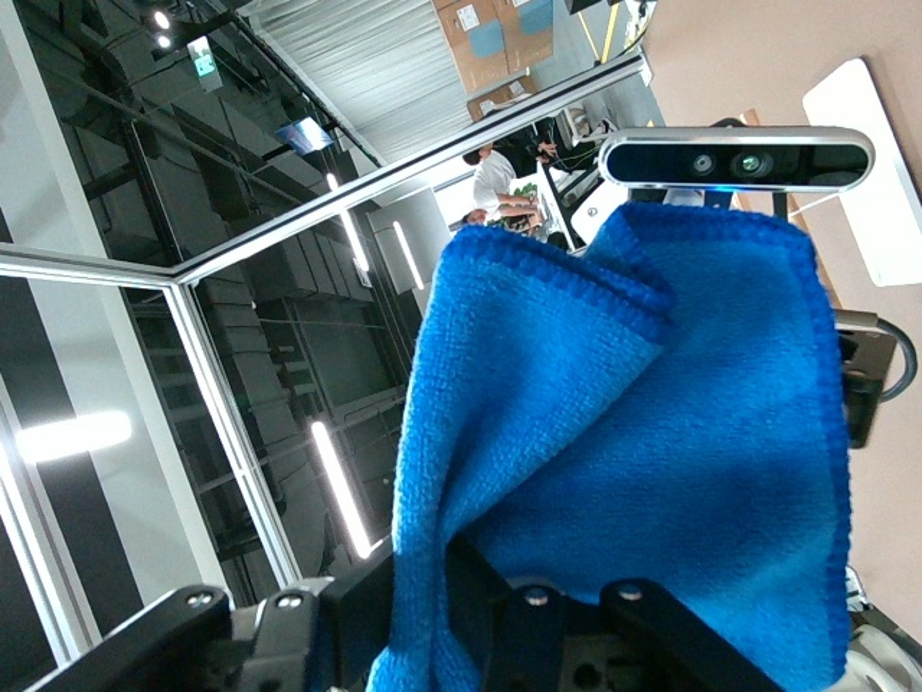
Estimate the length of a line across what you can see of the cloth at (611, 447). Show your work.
True span ≈ 12.0 cm
Edge pixels: (398, 447), (846, 447)
Span in pixels = 846 - 398 = 448 px
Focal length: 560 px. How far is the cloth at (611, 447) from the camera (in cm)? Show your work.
Distance = focal length · true span / span in pixels = 560 · 12.0 / 448 = 15.0 cm
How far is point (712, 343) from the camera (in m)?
0.150
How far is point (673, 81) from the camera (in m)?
1.049
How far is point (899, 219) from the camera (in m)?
0.578
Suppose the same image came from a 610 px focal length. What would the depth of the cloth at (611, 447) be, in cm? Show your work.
Distance = focal length · true span / span in pixels = 610 · 12.0 / 448 = 16.3 cm
